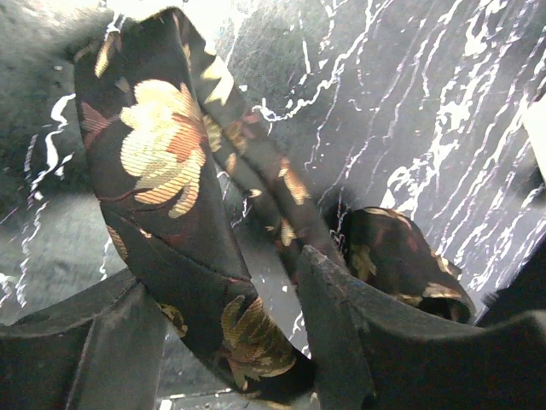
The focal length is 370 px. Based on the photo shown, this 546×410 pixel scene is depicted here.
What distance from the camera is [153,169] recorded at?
4.03 inches

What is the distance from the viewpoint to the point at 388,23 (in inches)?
8.90

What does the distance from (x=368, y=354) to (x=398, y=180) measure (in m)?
0.248

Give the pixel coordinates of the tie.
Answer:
(159,154)

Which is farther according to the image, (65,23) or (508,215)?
(508,215)

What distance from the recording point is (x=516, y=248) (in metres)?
0.540

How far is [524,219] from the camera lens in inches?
20.00

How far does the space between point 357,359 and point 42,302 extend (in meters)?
0.159

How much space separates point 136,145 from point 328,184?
0.171m

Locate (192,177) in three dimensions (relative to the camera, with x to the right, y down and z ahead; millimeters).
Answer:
(-24, -8, 106)

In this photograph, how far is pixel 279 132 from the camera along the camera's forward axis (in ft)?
0.696

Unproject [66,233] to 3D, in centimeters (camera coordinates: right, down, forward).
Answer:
(-9.6, 1.3, 16.2)

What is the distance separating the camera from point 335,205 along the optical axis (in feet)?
0.880

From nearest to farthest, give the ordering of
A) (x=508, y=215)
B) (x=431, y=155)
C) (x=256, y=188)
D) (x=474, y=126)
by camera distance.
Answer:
(x=256, y=188) < (x=431, y=155) < (x=474, y=126) < (x=508, y=215)

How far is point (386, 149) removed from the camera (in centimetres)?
27.6

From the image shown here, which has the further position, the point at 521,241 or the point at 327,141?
the point at 521,241

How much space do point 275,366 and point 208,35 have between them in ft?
0.459

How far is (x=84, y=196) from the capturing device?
161 millimetres
